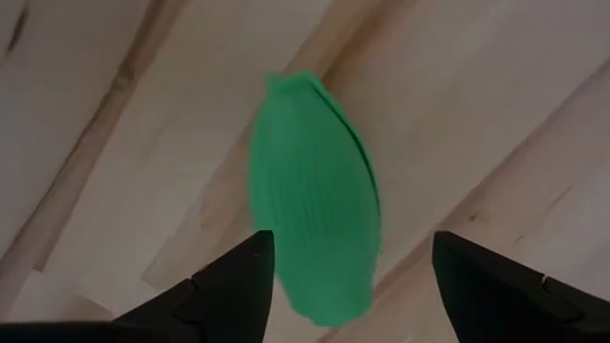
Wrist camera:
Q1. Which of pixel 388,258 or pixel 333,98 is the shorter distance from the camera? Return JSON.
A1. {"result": "pixel 333,98"}

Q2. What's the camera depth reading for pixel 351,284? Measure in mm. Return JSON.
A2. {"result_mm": 142}

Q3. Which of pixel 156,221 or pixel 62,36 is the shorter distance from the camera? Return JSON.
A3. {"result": "pixel 62,36"}

